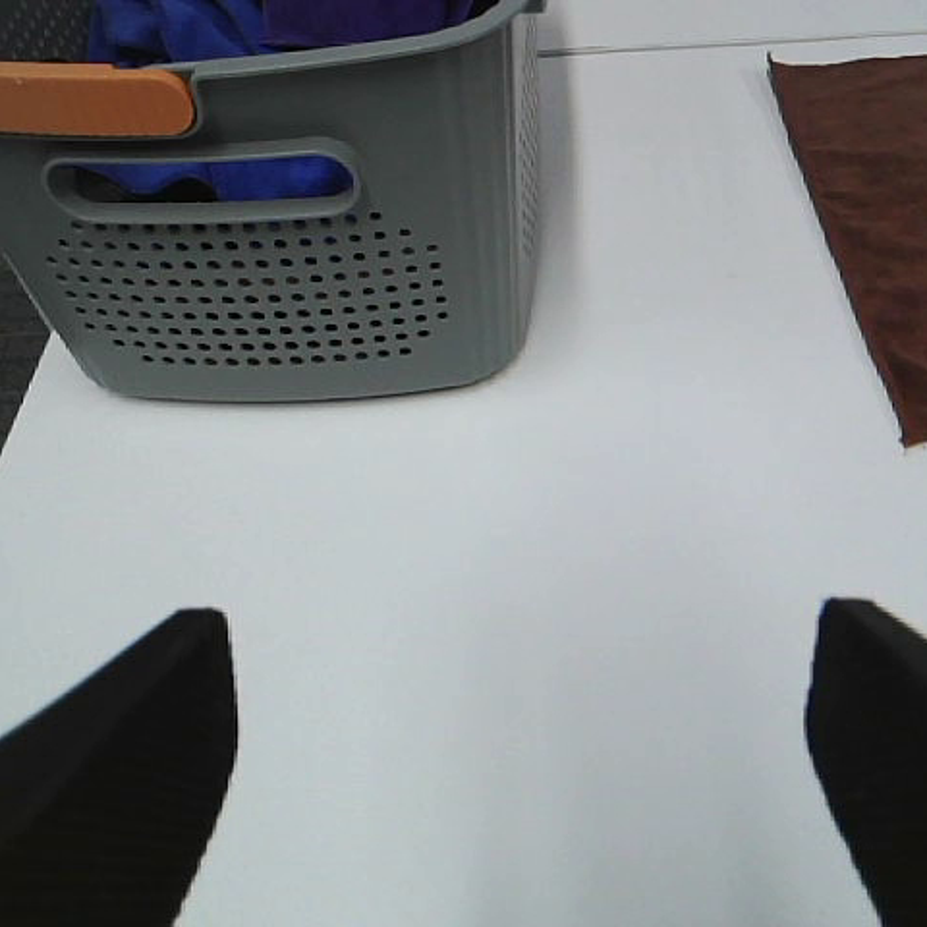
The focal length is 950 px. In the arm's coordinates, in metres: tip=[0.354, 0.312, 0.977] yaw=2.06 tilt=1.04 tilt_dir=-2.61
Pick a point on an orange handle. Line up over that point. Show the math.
Orange handle: at (49, 93)
Going straight down, the gripper lands: below the image
Gap right in the image ≈ -0.167 m
Gap up in the image ≈ 0.249 m
Image right, in the arm's axes = (cos(yaw), sin(yaw)) = (cos(2.06), sin(2.06)) = (-0.470, 0.883)
Image up, in the arm's axes = (-sin(yaw), cos(yaw)) = (-0.883, -0.470)
Move = gap right · image right + gap up · image up = -0.167 · (-0.470, 0.883) + 0.249 · (-0.883, -0.470) = (-0.141, -0.264) m
Goal = tip + move = (0.354, 0.312) + (-0.141, -0.264) = (0.213, 0.048) m
Length of the move = √((-0.141)² + (-0.264)²) = 0.299 m
Lined up to begin with (within 0.02 m)? 0.299 ≥ 0.02, so no
